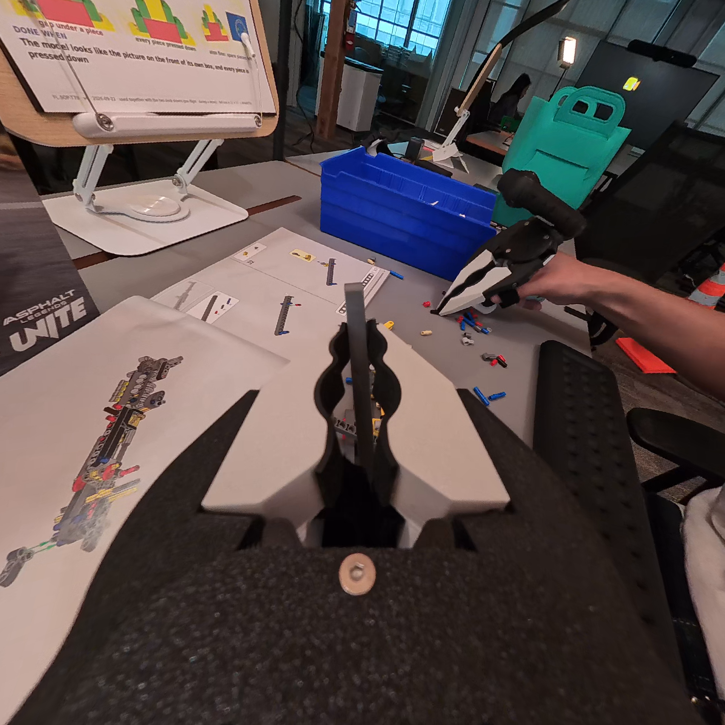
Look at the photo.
(1) Depth of pixel <590, 654> from the viewer?
A) 0.8 in
B) 2.4 in
C) 1.6 in
D) 1.1 in
Solution: C) 1.6 in
(2) What's the camera's distance to the white document stand at <149, 220>?
A) 16.4 in
B) 23.3 in
Solution: A) 16.4 in
(3) So how far away from us is the dark beam at <356, 313> in this picture?
A) 5.1 in
B) 2.6 in
Solution: A) 5.1 in
